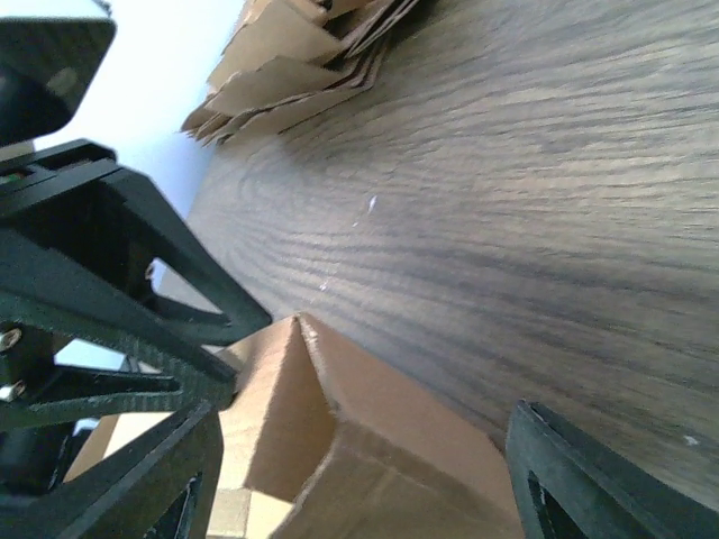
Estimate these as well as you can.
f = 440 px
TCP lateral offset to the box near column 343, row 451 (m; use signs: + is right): -0.004
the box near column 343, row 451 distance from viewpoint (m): 0.087
